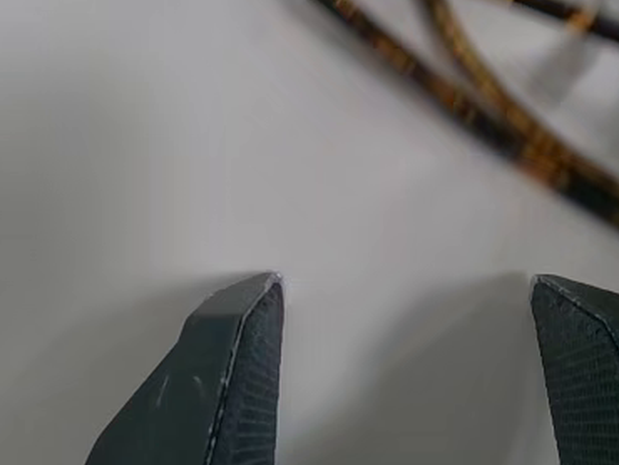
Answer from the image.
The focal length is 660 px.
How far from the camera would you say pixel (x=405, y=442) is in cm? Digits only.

9.6

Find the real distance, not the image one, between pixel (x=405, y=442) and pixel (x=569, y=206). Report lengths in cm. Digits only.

4.9

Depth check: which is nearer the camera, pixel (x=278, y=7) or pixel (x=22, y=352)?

pixel (x=22, y=352)

